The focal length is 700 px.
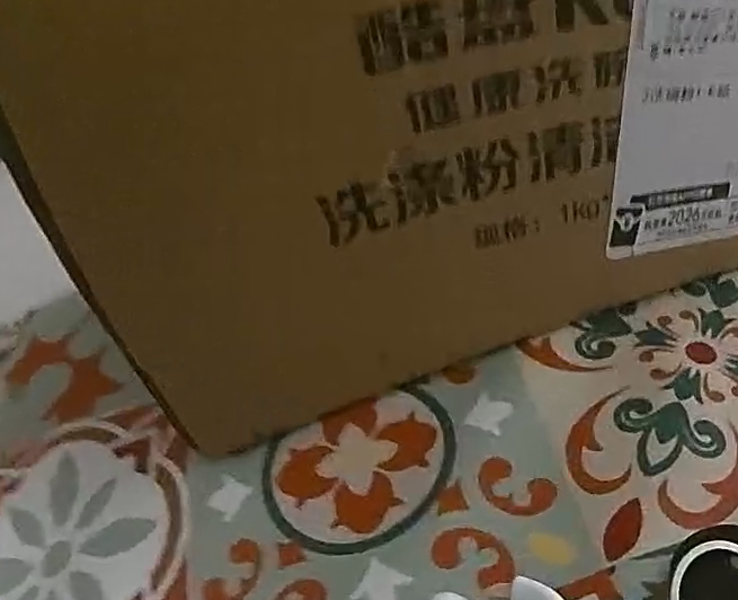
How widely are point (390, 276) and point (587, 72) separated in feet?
0.205

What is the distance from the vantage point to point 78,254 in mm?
137

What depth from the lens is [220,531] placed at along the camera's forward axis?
6.41 inches

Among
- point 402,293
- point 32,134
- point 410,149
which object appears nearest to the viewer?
point 32,134

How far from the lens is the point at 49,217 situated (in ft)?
0.429

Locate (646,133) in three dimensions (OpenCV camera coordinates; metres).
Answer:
(0.061, -0.041, 0.149)

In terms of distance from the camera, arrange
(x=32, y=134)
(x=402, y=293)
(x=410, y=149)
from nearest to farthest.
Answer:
(x=32, y=134)
(x=410, y=149)
(x=402, y=293)

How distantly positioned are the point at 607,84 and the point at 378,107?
49mm

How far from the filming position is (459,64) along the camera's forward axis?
132 mm

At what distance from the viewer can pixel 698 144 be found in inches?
6.05

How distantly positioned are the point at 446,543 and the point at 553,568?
24mm

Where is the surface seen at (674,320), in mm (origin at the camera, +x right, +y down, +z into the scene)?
(82, 4, 176)

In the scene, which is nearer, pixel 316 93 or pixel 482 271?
pixel 316 93

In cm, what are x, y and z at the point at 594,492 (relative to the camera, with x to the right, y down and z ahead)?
(4.9, 4.2, 14.1)

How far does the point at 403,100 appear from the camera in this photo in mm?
134

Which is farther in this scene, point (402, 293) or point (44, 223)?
point (402, 293)

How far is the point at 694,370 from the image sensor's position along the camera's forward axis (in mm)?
160

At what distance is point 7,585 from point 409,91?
0.168 metres

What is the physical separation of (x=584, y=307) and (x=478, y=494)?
0.061 meters

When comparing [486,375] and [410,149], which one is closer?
[410,149]

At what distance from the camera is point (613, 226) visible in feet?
0.537

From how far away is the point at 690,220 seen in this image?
0.167m

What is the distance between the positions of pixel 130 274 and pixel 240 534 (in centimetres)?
6.7
